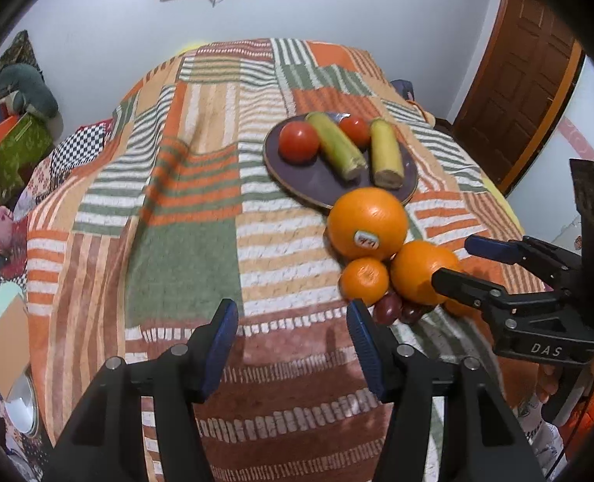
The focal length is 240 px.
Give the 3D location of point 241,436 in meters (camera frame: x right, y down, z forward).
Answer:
(-0.033, 0.118, 0.106)

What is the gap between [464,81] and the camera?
4.461 ft

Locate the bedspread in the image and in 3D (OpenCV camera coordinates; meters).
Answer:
(185, 245), at (-0.102, 0.004, 0.201)

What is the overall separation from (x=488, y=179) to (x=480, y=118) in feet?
5.931

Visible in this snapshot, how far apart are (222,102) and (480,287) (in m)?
0.425

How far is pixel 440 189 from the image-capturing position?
270 mm

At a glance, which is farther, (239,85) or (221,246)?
(239,85)

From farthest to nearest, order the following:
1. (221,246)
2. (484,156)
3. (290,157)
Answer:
(484,156) → (290,157) → (221,246)

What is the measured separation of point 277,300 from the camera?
182 mm

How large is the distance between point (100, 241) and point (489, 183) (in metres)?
0.639

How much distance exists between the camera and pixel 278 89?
1.243 feet

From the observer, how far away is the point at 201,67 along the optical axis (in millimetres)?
350

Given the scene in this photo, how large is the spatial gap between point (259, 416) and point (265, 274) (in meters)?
0.112

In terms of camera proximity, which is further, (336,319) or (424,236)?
(424,236)

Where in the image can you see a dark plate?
(324, 181)

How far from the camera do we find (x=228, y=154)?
271mm

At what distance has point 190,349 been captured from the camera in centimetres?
7.4

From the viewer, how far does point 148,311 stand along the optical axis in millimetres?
159

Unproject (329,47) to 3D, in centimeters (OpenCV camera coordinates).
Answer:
(9.4, -55.8, 51.2)

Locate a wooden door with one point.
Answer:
(521, 83)
